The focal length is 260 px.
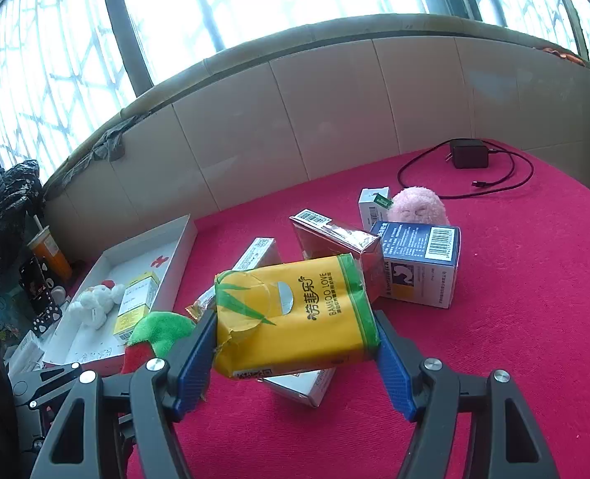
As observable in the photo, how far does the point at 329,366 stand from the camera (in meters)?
0.101

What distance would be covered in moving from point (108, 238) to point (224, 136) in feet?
1.392

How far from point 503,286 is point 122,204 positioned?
2.294 ft

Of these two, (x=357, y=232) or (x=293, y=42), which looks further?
(x=293, y=42)

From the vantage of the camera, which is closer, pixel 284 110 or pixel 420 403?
pixel 420 403

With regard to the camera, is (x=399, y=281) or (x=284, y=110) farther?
(x=284, y=110)

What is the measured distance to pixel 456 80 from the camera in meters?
0.387

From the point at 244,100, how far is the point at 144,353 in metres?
0.439

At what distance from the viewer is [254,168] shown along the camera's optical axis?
1.607ft

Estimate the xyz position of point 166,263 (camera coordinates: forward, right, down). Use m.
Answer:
(0.411, -0.227, 0.041)

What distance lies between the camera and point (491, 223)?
0.792 ft

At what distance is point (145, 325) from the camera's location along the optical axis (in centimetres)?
12.9

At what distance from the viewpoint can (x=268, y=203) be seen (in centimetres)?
48.1

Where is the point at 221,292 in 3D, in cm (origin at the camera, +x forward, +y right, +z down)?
(11.9, -3.6, 2.6)

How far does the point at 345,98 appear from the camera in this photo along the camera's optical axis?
0.422 meters

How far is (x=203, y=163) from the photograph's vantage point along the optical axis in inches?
18.78

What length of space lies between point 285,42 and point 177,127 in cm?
27.3

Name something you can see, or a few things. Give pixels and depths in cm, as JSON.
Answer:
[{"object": "crinkly yellow tissue pack", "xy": [298, 318], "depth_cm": 10.7}]
